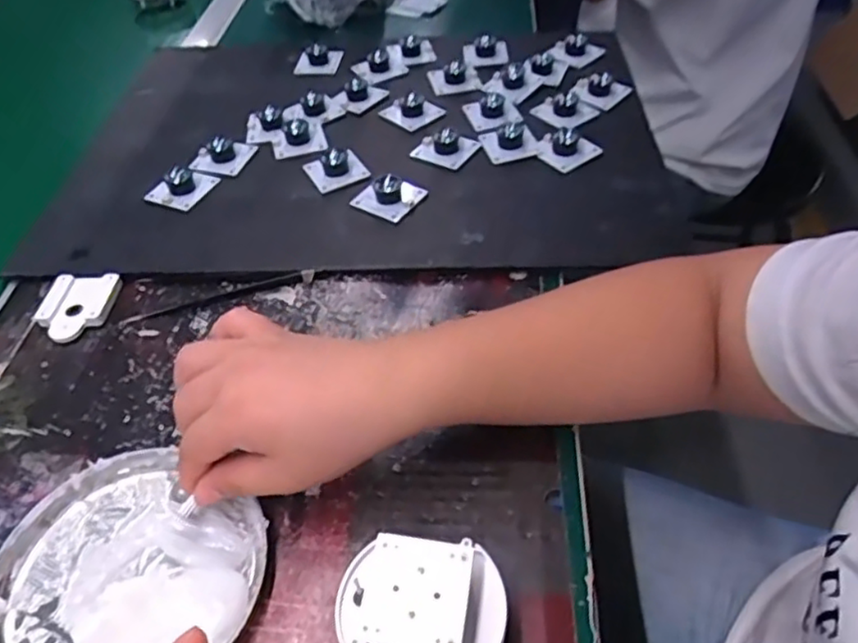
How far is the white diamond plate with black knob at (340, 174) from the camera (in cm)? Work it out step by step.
Edges: (314, 185), (359, 159)
True size: about 4.1 cm
Size in the image = sqrt((359 - 314)^2 + (185 - 159)^2) = 52 px
Focal length: about 660 px
Distance from the camera = focal length * true size / size in the image = 660 * 4.1 / 52 = 52.0 cm
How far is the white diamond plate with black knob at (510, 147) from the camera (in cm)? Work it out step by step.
Edges: (486, 154), (532, 134)
True size: about 4.1 cm
Size in the image = sqrt((532 - 486)^2 + (154 - 134)^2) = 50 px
Distance from the camera = focal length * true size / size in the image = 660 * 4.1 / 50 = 54.1 cm
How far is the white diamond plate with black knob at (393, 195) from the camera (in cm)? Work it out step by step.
Edges: (349, 204), (428, 192)
True size: about 6.0 cm
Size in the image = sqrt((428 - 349)^2 + (204 - 192)^2) = 80 px
Distance from the camera = focal length * true size / size in the image = 660 * 6.0 / 80 = 49.5 cm
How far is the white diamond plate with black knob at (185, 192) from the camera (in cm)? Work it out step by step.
Edges: (143, 200), (220, 179)
True size: about 6.3 cm
Size in the image = sqrt((220 - 143)^2 + (200 - 179)^2) = 80 px
Distance from the camera = focal length * true size / size in the image = 660 * 6.3 / 80 = 52.0 cm
